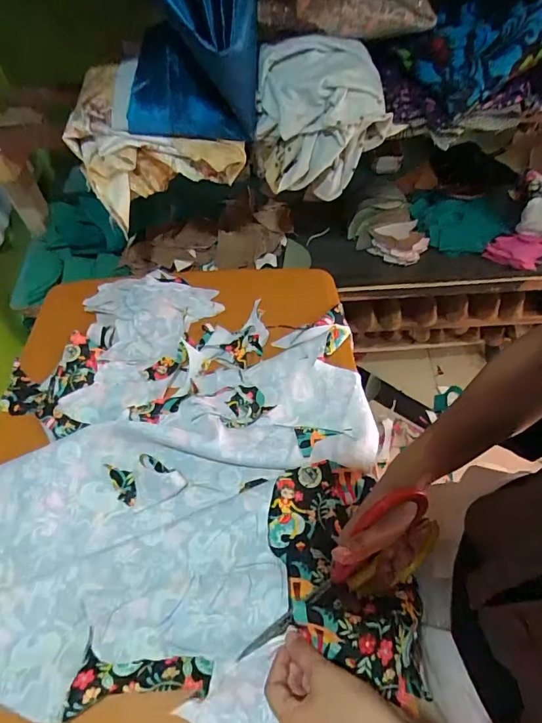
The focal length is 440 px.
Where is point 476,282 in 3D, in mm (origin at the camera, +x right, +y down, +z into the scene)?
(391, -151, 842)

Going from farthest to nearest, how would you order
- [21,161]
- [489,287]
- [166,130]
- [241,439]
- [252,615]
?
[489,287] → [21,161] → [166,130] → [241,439] → [252,615]

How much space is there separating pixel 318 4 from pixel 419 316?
635 mm

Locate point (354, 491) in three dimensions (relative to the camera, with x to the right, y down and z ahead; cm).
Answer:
(9.6, 14.9, 50.9)

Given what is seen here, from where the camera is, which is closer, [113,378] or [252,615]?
[252,615]

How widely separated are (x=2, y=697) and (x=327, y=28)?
0.856 m

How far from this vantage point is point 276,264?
870 mm

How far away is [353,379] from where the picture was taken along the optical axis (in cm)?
59.6

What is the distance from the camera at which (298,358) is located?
0.599 metres

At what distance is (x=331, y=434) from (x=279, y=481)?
3.42 inches

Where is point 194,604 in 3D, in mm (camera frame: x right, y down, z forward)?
(-73, 233, 424)

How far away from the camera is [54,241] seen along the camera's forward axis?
0.884 m

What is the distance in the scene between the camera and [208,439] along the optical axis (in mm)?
531

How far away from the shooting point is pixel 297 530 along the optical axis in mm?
490

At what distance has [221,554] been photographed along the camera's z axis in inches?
18.53

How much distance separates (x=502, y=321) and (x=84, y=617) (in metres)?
1.014

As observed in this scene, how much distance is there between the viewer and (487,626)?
30.7 centimetres

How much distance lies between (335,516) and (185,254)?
0.572 metres

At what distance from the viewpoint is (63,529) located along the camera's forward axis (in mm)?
497

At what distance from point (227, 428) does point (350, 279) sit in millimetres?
415

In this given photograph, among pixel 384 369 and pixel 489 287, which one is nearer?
pixel 489 287

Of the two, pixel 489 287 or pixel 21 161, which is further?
pixel 489 287

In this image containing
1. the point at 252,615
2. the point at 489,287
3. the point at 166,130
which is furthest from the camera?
the point at 489,287
